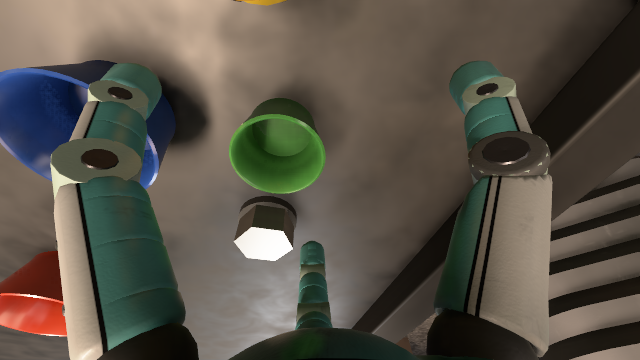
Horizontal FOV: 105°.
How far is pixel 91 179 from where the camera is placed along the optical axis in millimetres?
59

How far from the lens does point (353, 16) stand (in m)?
0.142

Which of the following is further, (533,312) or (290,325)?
(290,325)

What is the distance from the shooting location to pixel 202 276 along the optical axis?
30.8 cm

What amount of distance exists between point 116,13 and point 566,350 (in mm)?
490

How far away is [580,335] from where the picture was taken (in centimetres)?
26.8

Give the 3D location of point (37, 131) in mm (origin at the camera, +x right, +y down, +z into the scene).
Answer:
(-168, -29, 147)

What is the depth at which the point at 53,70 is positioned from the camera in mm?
114

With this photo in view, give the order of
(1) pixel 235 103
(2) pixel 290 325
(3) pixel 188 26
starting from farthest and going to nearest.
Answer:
(2) pixel 290 325
(1) pixel 235 103
(3) pixel 188 26

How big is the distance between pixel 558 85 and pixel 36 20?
327 mm

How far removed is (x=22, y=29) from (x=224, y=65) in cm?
10.9

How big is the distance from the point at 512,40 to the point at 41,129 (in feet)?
0.962

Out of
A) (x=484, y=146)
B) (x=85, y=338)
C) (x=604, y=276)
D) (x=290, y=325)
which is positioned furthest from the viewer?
(x=290, y=325)

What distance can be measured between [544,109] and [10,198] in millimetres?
441

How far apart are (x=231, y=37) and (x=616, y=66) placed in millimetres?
228

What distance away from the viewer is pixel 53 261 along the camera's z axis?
253mm

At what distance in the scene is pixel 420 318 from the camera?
0.336 m

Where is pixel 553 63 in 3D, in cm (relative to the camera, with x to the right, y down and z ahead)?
(15.5, -7.7, 16.4)

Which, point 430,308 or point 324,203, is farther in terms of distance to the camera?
point 430,308

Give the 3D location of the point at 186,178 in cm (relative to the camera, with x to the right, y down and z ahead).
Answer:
(-11.4, -0.1, 21.0)

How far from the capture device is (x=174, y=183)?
0.212 m

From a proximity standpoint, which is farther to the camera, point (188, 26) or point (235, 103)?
point (235, 103)

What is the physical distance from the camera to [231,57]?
0.499 feet
